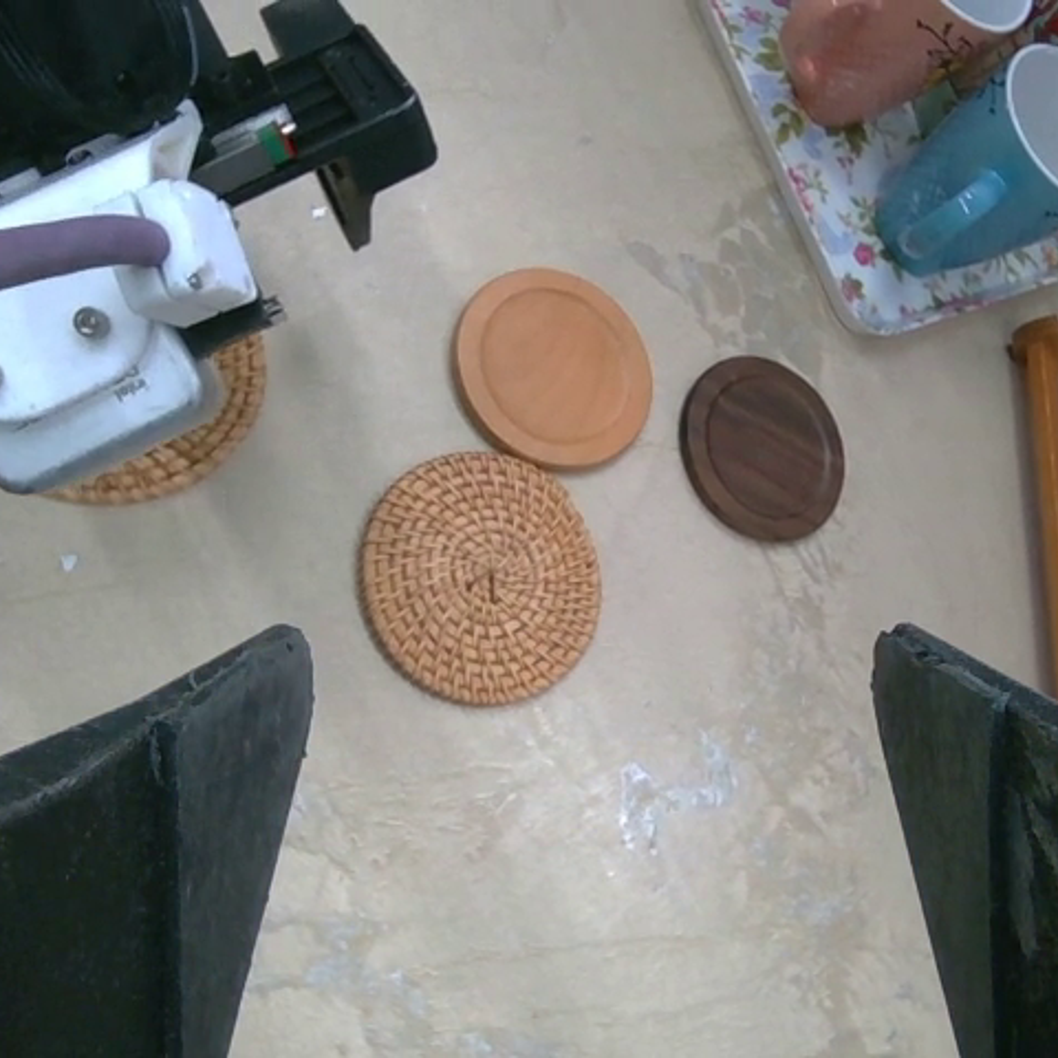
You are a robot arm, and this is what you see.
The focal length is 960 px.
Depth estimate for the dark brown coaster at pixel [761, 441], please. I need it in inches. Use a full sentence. The camera sees the dark brown coaster at pixel [761, 441] at a depth of 17.5 in.
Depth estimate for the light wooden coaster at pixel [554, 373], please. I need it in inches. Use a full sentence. The camera sees the light wooden coaster at pixel [554, 373] at a depth of 15.9 in.
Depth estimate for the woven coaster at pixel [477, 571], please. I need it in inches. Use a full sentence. The camera sees the woven coaster at pixel [477, 571] at a depth of 14.6 in.
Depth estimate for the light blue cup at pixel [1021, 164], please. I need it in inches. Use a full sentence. The camera sees the light blue cup at pixel [1021, 164] at a depth of 16.5 in.
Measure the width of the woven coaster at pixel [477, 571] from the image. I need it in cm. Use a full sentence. A gripper closing on the woven coaster at pixel [477, 571] needs an opening of about 9.5 cm.
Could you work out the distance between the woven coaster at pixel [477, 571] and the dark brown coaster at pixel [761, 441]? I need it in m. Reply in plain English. Straight-line distance, the woven coaster at pixel [477, 571] to the dark brown coaster at pixel [761, 441]: 0.155 m.
